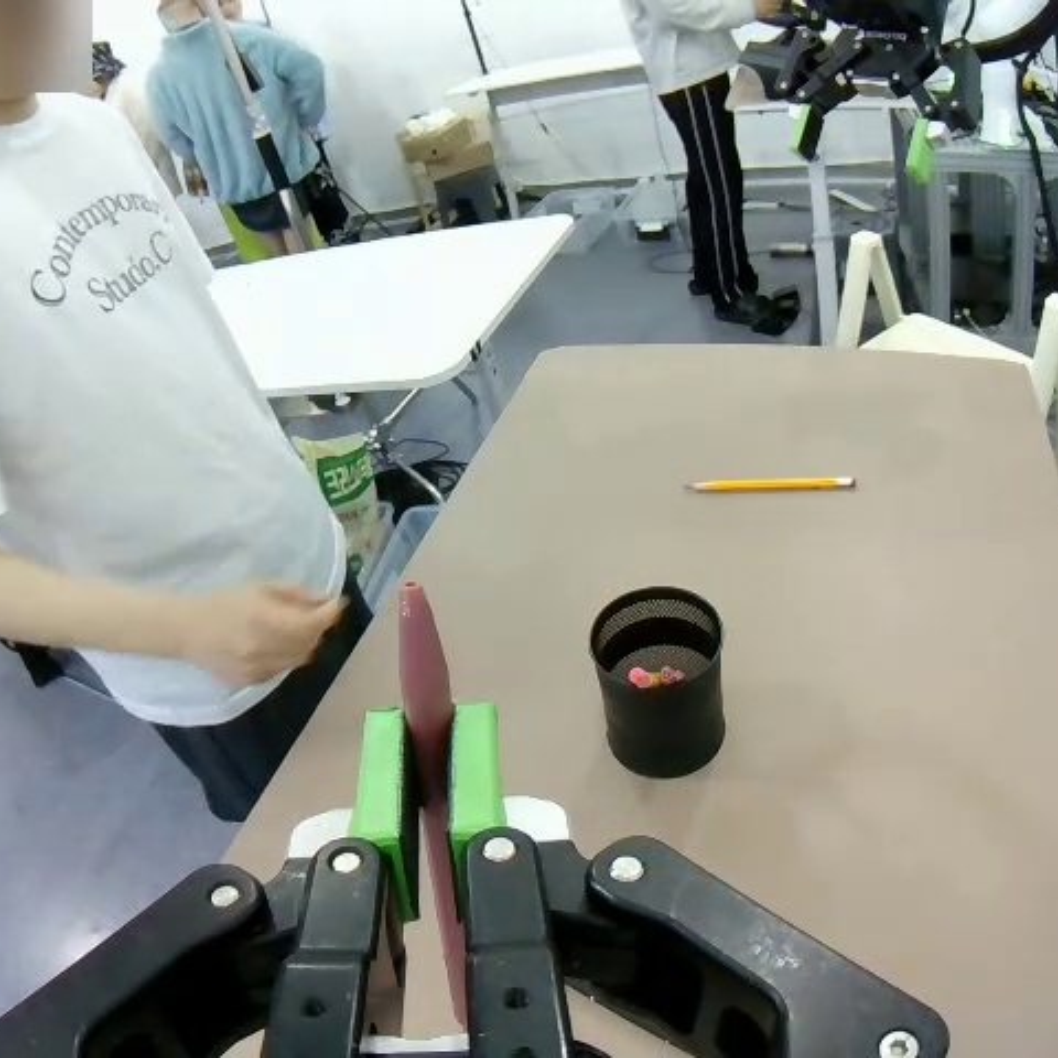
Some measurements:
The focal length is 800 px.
the pen holder span across - 7.3 cm
estimated depth of the pinkish-red stick - 14.3 cm
closer to camera (the yellow pencil vs the pen holder) - the pen holder
